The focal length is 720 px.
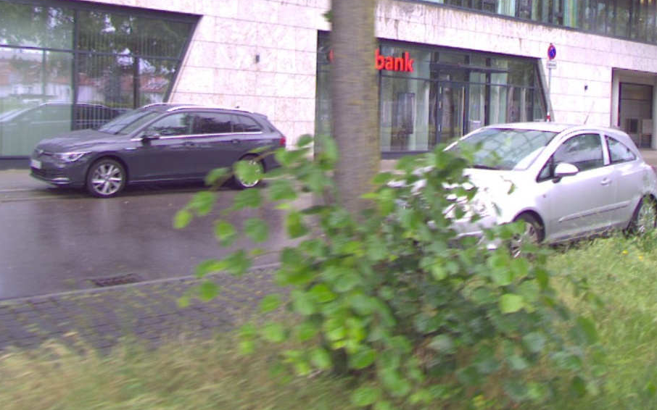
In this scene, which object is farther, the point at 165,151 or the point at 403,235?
the point at 165,151

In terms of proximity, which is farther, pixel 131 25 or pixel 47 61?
pixel 131 25

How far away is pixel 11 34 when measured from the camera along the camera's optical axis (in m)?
15.0

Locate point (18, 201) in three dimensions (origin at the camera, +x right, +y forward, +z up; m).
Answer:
(-4.63, 10.96, 0.07)

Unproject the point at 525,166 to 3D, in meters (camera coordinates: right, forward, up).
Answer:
(2.05, 7.43, 0.38)

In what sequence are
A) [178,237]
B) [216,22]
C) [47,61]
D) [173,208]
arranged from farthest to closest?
[216,22] > [47,61] > [173,208] > [178,237]

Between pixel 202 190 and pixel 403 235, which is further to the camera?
pixel 403 235

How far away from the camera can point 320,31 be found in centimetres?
1946

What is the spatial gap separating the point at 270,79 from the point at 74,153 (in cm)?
785

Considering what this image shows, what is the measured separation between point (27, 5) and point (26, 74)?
142cm

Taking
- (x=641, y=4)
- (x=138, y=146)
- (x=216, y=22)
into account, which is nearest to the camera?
(x=138, y=146)

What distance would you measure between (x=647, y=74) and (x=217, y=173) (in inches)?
1393

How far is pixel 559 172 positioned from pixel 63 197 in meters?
7.69

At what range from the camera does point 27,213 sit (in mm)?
9974

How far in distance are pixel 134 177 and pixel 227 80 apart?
20.6ft

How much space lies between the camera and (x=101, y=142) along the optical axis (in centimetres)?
1165

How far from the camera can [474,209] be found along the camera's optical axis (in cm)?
695

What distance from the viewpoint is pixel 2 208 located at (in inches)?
404

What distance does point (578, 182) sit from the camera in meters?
7.64

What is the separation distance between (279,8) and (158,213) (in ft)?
30.9

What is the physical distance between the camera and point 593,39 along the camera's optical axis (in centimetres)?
2737

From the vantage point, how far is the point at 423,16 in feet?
70.9

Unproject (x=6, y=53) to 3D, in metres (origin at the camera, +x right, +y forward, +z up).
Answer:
(-6.73, 15.03, 3.05)
